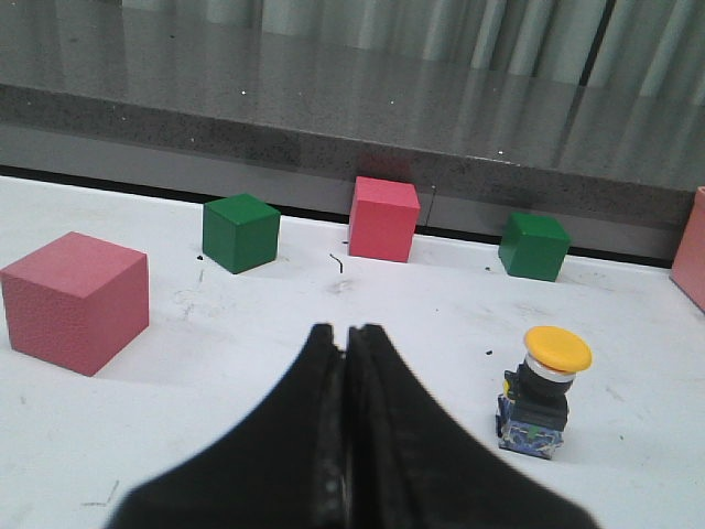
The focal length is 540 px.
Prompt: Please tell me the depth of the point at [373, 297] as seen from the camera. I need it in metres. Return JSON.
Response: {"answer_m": 0.465}

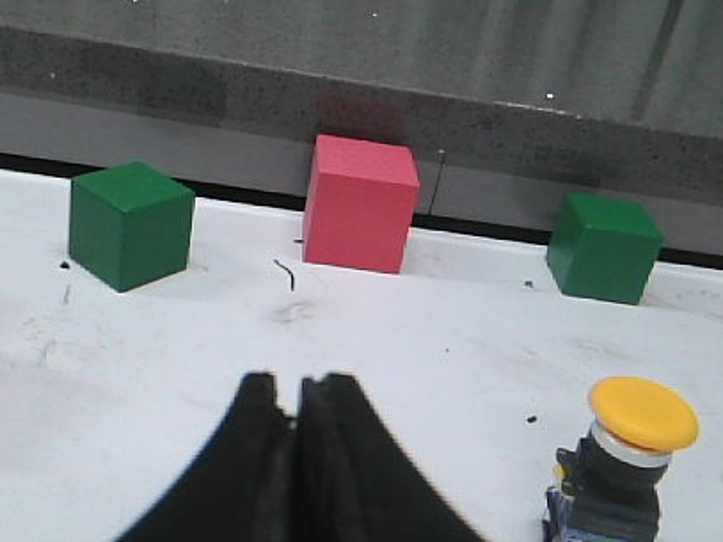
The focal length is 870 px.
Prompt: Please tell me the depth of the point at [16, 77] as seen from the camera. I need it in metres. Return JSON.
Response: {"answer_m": 0.529}

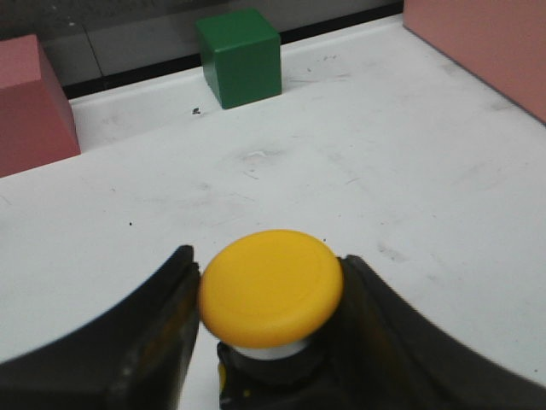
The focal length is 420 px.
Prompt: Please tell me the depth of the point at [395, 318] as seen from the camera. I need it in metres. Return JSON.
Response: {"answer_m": 0.087}

